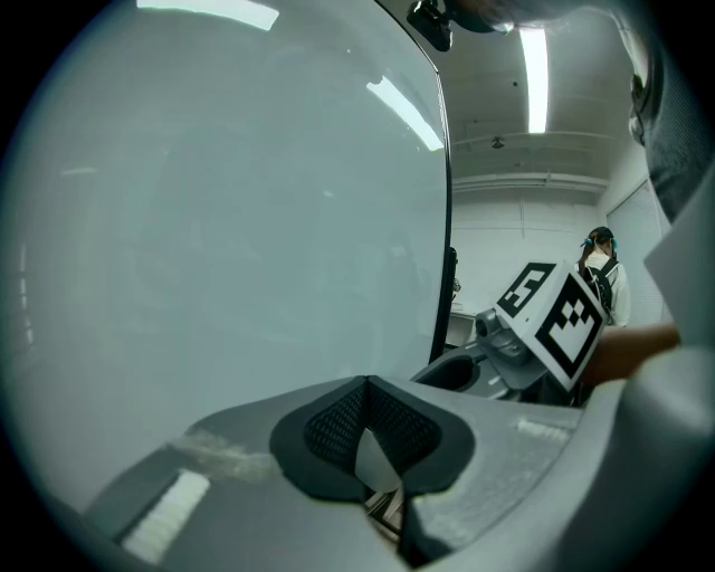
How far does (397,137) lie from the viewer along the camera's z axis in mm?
180

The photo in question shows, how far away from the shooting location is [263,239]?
0.100 m

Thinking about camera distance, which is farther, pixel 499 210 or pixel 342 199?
pixel 499 210

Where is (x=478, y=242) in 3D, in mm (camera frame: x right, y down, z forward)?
(2008, -755, 2464)

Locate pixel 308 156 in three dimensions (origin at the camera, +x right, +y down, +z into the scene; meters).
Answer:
(-0.041, -0.104, 0.112)

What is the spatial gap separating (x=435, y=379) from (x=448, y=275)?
21.1 centimetres

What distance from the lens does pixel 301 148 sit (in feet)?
0.348

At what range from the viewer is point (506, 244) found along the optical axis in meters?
2.162

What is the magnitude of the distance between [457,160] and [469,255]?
171.2 centimetres

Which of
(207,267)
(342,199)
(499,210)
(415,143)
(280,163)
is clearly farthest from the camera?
(499,210)

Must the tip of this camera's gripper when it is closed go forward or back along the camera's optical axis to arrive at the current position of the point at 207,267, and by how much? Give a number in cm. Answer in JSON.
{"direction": "back", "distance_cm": 3.2}

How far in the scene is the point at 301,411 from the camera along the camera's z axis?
0.208 feet

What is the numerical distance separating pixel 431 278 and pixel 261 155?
0.262 m

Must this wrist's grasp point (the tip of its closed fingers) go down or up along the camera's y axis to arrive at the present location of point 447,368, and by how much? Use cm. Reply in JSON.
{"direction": "down", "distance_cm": 3.3}

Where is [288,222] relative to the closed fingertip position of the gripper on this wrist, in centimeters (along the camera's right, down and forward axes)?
(-5.9, -10.0, 0.1)

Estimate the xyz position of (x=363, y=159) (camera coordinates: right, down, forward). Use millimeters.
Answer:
(4, -132, 149)

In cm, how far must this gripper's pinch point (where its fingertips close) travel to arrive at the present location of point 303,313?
6.3

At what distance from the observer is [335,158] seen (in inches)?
5.05

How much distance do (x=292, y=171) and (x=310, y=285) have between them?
0.088 meters

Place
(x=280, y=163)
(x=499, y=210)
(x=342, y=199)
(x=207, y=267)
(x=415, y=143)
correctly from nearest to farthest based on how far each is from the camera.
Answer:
(x=207, y=267) < (x=280, y=163) < (x=342, y=199) < (x=415, y=143) < (x=499, y=210)

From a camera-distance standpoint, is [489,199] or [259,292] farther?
[489,199]

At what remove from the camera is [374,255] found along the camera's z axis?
0.173 m

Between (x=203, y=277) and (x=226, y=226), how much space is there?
0.033 metres

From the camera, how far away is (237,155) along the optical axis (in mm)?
78

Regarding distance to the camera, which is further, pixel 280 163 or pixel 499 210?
pixel 499 210

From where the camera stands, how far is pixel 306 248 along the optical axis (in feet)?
0.401

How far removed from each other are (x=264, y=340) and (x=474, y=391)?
0.516ft
